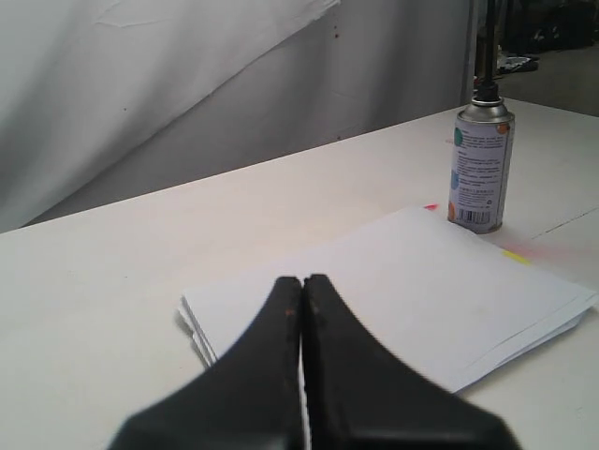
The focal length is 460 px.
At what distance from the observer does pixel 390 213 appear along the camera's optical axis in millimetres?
589

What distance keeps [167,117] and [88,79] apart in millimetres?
156

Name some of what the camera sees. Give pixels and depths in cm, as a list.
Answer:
- paper [394, 294]: 43.4 cm
- can [480, 167]: 49.8 cm

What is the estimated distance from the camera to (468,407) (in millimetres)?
61

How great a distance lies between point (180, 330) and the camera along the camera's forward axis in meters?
0.42

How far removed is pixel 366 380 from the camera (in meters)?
0.07

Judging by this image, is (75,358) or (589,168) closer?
(75,358)

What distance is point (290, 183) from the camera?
0.69 m

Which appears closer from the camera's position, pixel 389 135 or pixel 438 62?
pixel 389 135

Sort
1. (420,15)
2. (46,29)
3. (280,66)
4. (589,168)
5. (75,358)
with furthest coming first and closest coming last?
(420,15) → (280,66) → (46,29) → (589,168) → (75,358)

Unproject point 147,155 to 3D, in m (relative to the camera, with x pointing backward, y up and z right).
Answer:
(-0.914, 0.097, -0.298)

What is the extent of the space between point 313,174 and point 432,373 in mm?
412

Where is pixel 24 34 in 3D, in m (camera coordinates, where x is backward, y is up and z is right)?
(-0.737, 0.269, -0.433)

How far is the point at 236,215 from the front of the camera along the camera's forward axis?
24.00 inches

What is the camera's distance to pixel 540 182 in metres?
0.64

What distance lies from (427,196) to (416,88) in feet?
2.46

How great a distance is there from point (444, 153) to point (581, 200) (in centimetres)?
22.3

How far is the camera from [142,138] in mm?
902
